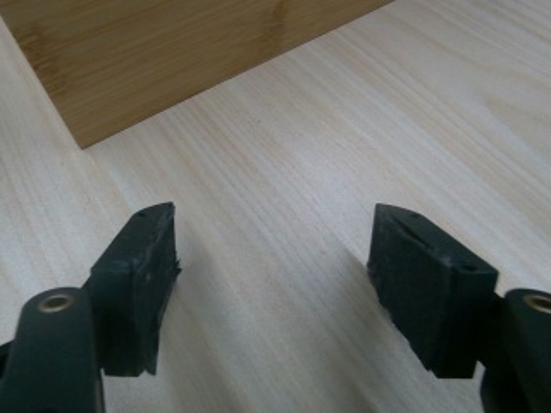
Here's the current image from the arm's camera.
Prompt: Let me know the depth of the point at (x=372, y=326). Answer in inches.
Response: Somewhere near 4.1in.

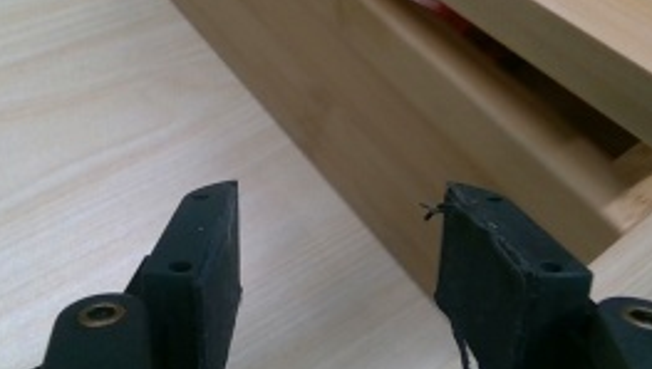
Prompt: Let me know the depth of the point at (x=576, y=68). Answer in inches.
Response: Somewhere near 3.8in.

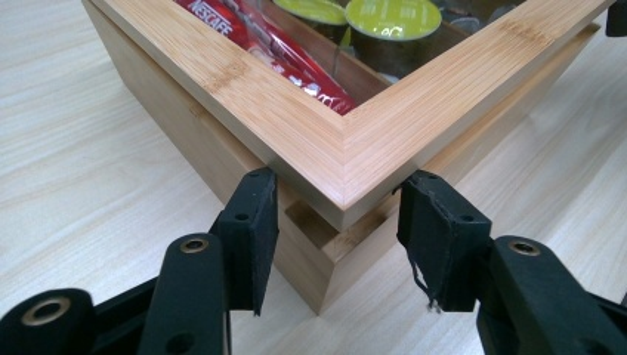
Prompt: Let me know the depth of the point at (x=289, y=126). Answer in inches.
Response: Somewhere near 3.4in.

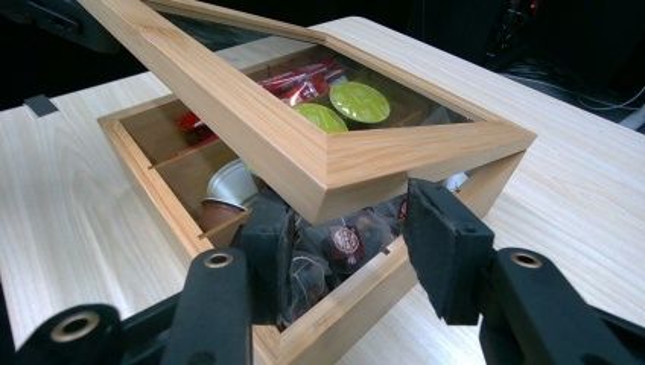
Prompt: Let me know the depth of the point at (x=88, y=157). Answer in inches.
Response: Somewhere near 12.8in.

